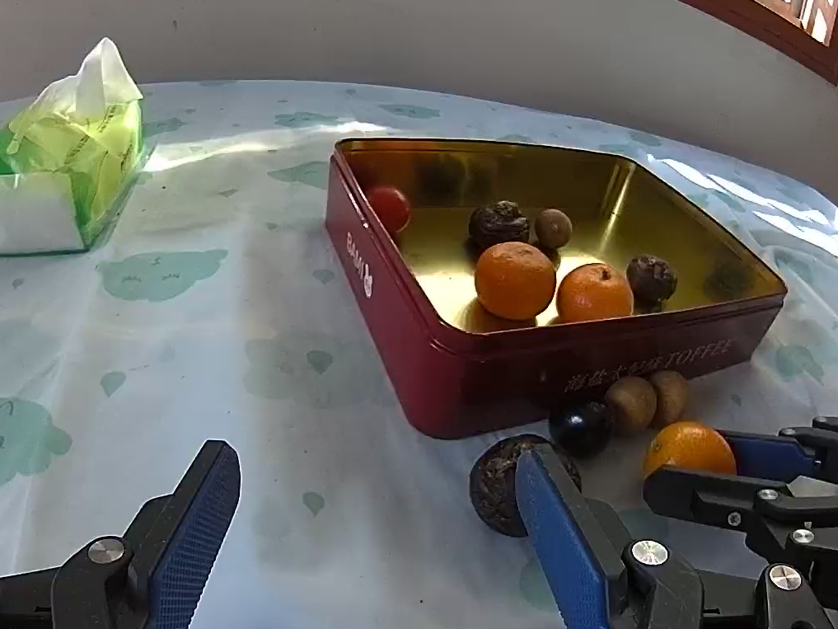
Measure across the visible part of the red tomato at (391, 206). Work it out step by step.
True size ≈ 2.8 cm
Opposite edges: (376, 186), (406, 225)
Apparent size = √((406 − 376)² + (225 − 186)²) = 49 px
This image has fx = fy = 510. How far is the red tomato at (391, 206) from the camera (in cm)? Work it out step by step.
Depth = focal length × true size / apparent size = 510 × 2.8 / 49 = 29.1 cm
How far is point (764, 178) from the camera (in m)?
0.614
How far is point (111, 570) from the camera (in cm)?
6.7
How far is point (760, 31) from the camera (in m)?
0.586
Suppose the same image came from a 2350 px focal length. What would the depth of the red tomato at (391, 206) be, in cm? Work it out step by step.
Depth = focal length × true size / apparent size = 2350 × 2.8 / 49 = 134.3 cm
